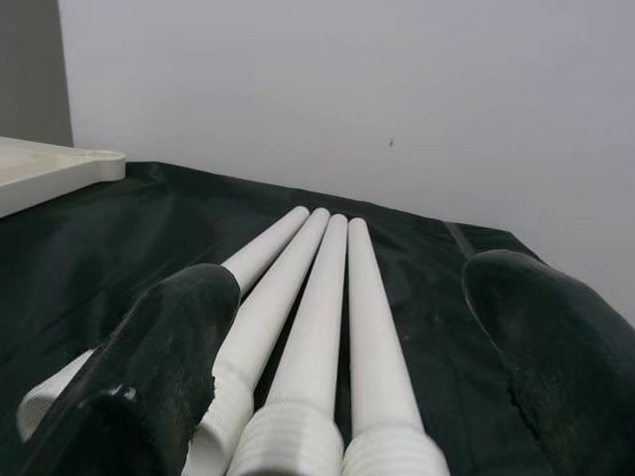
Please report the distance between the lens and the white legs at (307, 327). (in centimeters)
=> 24.2 centimeters.
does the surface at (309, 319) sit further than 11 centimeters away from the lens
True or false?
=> True
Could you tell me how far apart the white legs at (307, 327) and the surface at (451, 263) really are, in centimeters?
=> Roughly 30.8 centimeters.
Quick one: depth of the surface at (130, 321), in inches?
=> The depth is 2.6 inches.
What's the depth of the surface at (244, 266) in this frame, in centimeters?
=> It's 33.9 centimeters away.
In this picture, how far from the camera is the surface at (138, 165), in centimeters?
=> Somewhere near 65.5 centimeters.
